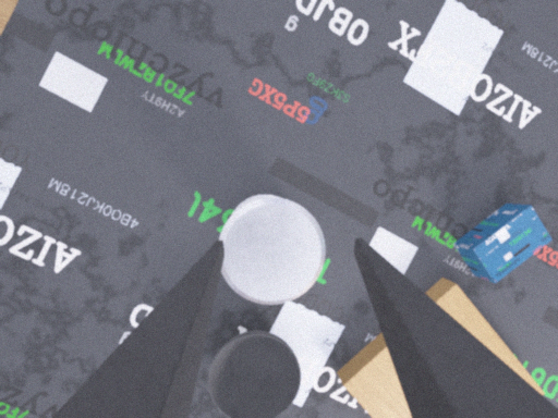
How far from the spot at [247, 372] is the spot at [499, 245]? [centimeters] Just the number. 28.9
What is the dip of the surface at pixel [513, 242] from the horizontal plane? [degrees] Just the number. 0
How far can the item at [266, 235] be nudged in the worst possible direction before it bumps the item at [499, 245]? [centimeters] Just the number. 17.1
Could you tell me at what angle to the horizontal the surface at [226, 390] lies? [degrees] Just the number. 57
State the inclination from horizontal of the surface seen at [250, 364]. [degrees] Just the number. 0
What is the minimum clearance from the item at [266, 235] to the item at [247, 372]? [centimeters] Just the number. 5.6
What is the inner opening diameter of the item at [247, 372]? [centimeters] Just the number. 8.5
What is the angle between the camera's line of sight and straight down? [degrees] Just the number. 7
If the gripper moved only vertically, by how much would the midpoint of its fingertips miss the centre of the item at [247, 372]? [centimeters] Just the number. 15.4
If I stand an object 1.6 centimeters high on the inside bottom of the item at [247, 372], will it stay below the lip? yes
